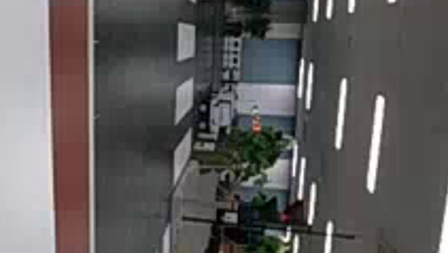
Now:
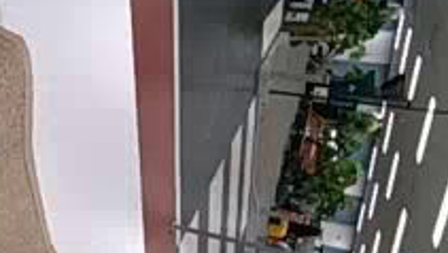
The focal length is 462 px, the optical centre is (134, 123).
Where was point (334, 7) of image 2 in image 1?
[236, 138]
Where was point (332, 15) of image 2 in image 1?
[235, 146]
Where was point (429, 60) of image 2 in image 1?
[323, 186]
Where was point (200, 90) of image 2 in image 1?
[115, 218]
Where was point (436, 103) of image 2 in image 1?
[333, 226]
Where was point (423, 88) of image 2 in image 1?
[320, 212]
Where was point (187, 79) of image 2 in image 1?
[103, 208]
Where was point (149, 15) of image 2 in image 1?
[66, 147]
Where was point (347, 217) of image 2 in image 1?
out of view
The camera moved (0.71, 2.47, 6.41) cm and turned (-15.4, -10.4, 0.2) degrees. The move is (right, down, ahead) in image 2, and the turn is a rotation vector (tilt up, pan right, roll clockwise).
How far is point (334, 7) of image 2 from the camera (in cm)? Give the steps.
Match in image 1: (236, 138)
Lens distortion: small
Without the rotation = (236, 138) rotated by (15.4, 10.4, -0.2) degrees = (333, 8)
Disparity in x = 333 − 334 = -1 px, too small to triangulate
Depth by eye ≈ 874.0 cm
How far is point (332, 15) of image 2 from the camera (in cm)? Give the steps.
Match in image 1: (235, 146)
Lens distortion: small
Without the rotation = (235, 146) rotated by (15.4, 10.4, -0.2) degrees = (332, 17)
Disparity in y = 17 − 15 = 2 px, too small to triangulate
Depth by eye ≈ 856.7 cm
